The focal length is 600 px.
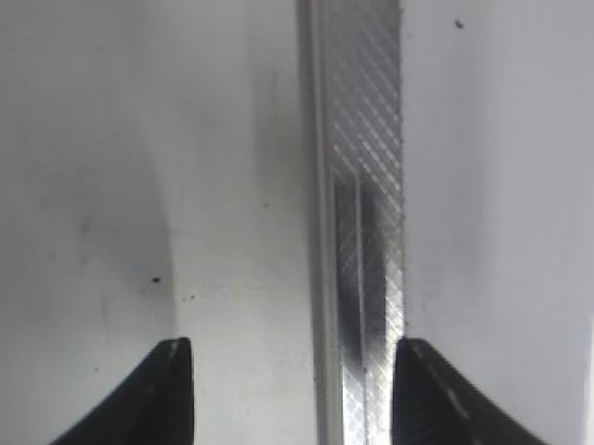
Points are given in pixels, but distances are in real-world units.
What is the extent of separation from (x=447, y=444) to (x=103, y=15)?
0.344ft

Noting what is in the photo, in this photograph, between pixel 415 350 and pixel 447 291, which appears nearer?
pixel 415 350

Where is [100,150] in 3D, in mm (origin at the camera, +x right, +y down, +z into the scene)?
(-43, -16, 130)

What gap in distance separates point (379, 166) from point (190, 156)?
1.71 inches

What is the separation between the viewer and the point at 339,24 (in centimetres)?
13.2

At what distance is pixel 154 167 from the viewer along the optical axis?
0.133 metres

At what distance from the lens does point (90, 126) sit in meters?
0.129

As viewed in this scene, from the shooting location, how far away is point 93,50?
4.97 inches

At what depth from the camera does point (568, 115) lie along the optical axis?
0.145m

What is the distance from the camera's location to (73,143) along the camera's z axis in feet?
0.423

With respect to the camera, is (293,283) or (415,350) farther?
(293,283)

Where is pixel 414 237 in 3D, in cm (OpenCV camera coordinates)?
(2.8, 0.3, 14.4)

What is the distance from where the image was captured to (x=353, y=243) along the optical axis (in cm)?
14.2

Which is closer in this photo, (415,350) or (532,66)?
(415,350)

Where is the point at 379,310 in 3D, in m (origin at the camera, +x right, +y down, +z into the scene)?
(0.020, 0.021, 0.147)

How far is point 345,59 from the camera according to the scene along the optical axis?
0.134m

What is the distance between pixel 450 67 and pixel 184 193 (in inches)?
2.62

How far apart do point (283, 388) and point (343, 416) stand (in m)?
0.017

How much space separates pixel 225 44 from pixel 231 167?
27 mm

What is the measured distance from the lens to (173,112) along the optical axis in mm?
131
